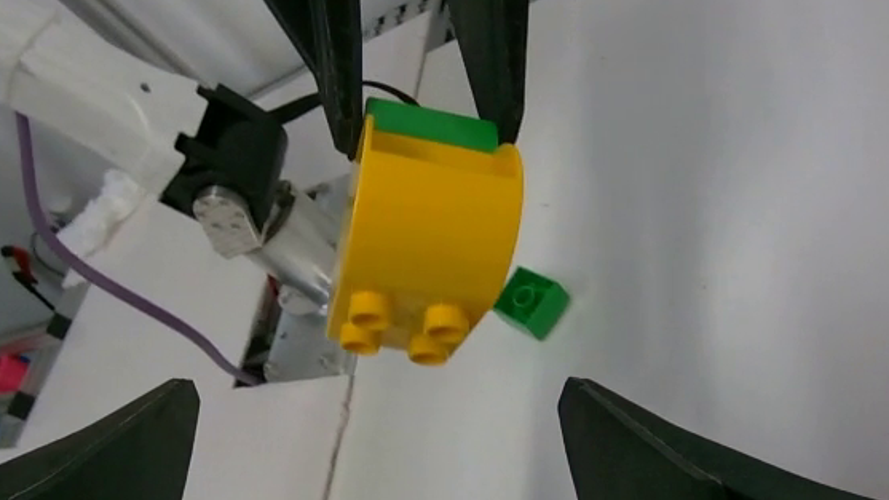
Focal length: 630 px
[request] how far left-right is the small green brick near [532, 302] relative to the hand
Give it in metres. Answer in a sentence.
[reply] The lateral shift required before the jaws line up with the small green brick near [532, 302] is 0.09 m right.
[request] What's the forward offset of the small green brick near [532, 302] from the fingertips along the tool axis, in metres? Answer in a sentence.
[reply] Looking down the gripper's axis, the fingertips are behind the small green brick near [532, 302] by 0.15 m.
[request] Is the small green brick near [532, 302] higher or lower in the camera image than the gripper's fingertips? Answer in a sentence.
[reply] In the camera image, the small green brick near [532, 302] appears higher than the gripper's fingertips.
